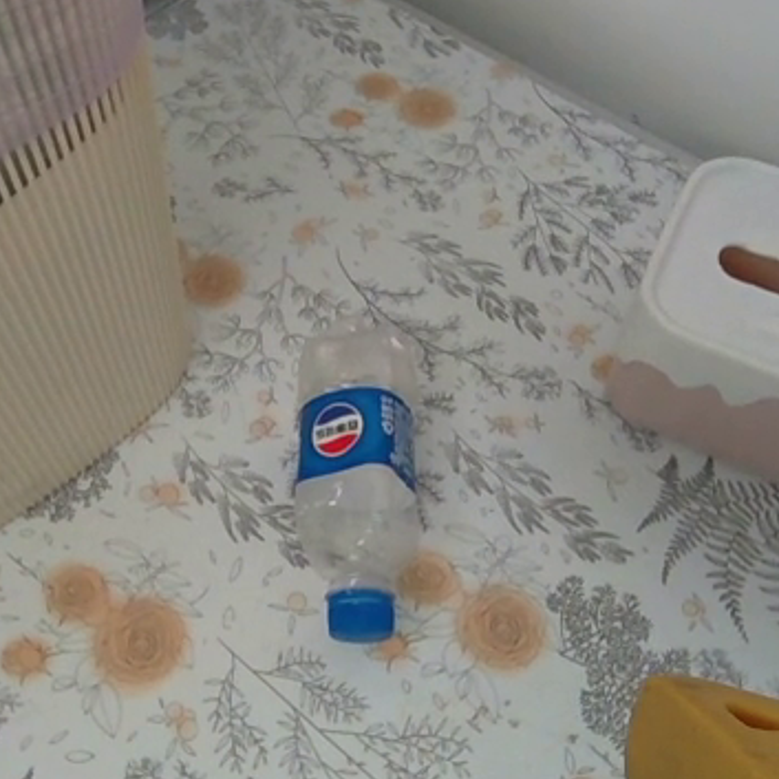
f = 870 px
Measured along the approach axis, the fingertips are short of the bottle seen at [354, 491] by 26.8 cm.
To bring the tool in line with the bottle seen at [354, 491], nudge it right.
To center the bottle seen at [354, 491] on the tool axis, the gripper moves 2.6 cm right and 13.7 cm down.
